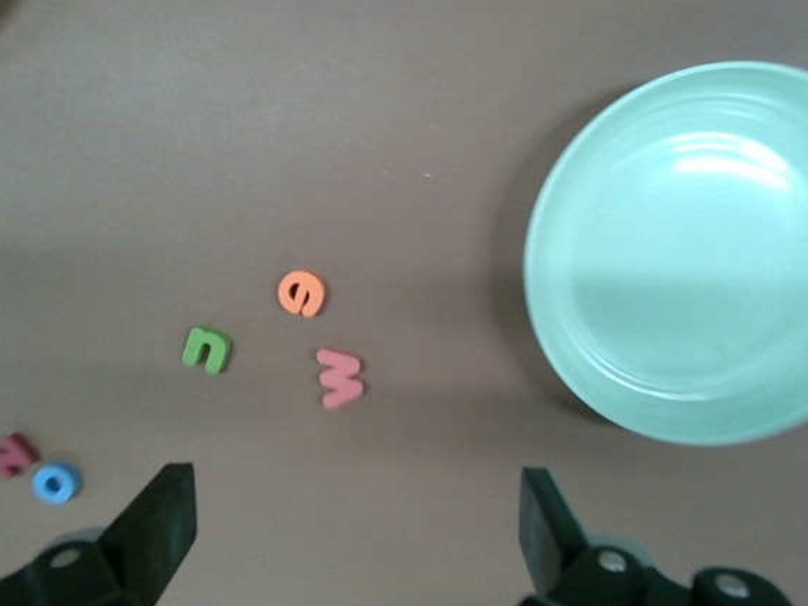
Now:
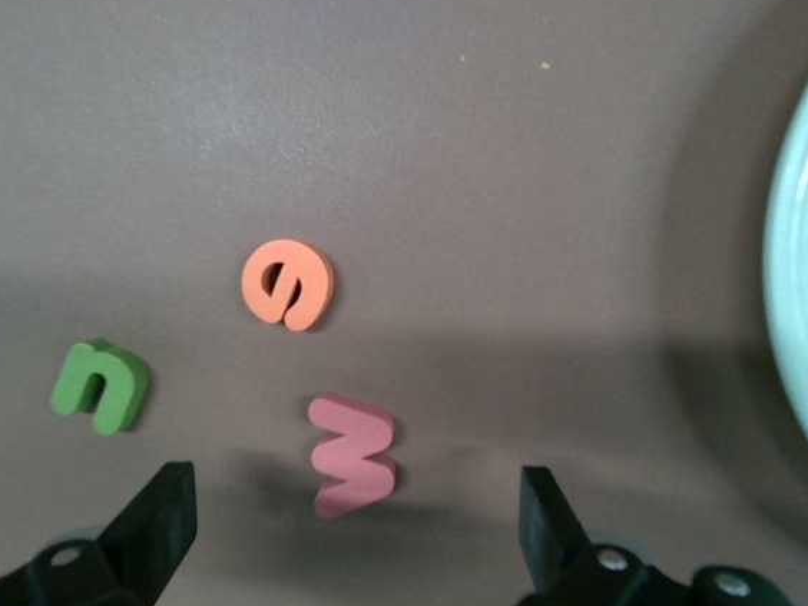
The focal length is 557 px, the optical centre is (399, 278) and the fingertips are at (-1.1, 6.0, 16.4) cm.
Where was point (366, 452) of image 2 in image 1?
[347, 375]
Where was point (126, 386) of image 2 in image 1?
[221, 349]
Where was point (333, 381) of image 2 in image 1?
[327, 340]
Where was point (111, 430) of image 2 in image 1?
[215, 371]
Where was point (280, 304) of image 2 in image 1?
[298, 304]
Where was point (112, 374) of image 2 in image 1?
[213, 343]
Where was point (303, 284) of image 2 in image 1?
[310, 294]
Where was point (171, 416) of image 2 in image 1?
[244, 362]
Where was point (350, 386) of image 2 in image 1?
[336, 342]
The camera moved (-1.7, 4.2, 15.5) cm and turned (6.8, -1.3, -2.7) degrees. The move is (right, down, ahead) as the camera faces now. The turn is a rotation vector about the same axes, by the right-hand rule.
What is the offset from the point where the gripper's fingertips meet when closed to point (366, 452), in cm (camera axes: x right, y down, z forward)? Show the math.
Match in image 1: (347, 375)
Lens distortion: small
With the camera's turn undone = (347, 375) rotated by (-6.8, 1.3, 2.7) degrees = (352, 442)
Shift in x = 352 − 366 = -14 px
Pixels from centre = 352 − 399 = -47 px
Depth = (focal length × move right − pixels from centre × move ahead) / shift = (557 × (-1.7) − (-47) × 15.5) / (-14) = (-946.9 − (-728.5)) / (-14) = -218.4 / (-14) = 15.6 cm
Right of the camera = (x − centre x) × depth / focal length = (366 − 399) × 15.6 / 557 = -0.9 cm
Down from the camera = (y − centre y) × depth / focal length = (452 − 278) × 15.6 / 557 = 4.9 cm
From the fingertips = (right, down, depth) − fingertips = (-0.9, 4.9, 15.6) − (-1.1, 6.0, 16.4) = (0.2, -1.1, -0.8) cm
If I closed now, would that point be between the fingertips? maybe
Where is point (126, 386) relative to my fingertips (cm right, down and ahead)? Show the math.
Match in image 1: (221, 349)
Lens distortion: small
With the camera's turn undone = (221, 349) rotated by (-6.8, 1.3, 2.7) degrees = (226, 408)
Shift in x = 226 − 126 = 100 px
Pixels from centre = 226 − 399 = -173 px
Depth = (focal length × move right − pixels from centre × move ahead) / shift = (557 × (-1.7) − (-173) × 15.5) / 100 = (-946.9 − (-2681.5)) / 100 = 1734.6 / 100 = 17.3 cm
Right of the camera = (x − centre x) × depth / focal length = (126 − 399) × 17.3 / 557 = -8.5 cm
Down from the camera = (y − centre y) × depth / focal length = (386 − 278) × 17.3 / 557 = 3.4 cm
From the fingertips = (right, down, depth) − fingertips = (-8.5, 3.4, 17.3) − (-1.1, 6.0, 16.4) = (-7.4, -2.6, 0.9) cm
If I closed now, would that point be between the fingertips? no
